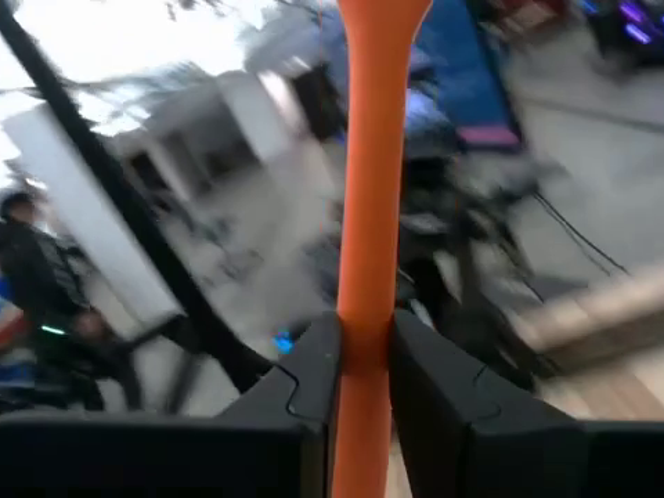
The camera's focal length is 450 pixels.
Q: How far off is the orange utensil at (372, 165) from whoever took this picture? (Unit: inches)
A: 3.7 inches
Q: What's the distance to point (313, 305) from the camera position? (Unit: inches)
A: 44.4 inches
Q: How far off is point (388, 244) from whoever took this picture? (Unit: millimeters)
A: 96 millimeters
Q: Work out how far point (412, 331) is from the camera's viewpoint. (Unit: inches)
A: 3.6 inches
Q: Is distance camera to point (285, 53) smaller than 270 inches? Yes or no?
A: yes
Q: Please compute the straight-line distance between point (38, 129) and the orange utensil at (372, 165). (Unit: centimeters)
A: 449.8 centimeters
